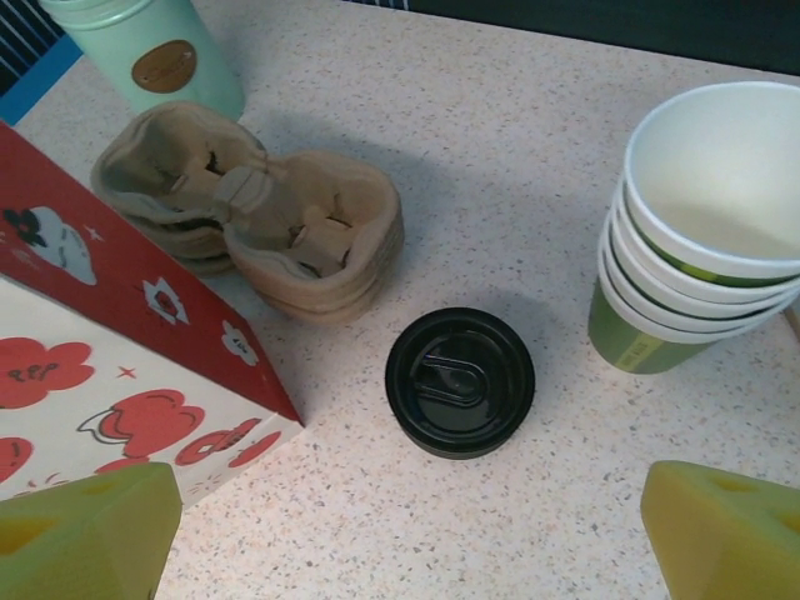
Q1. Are the gripper fingertips closer than 10 cm to the glossy round black lid @ (459, 368)?
A1. No.

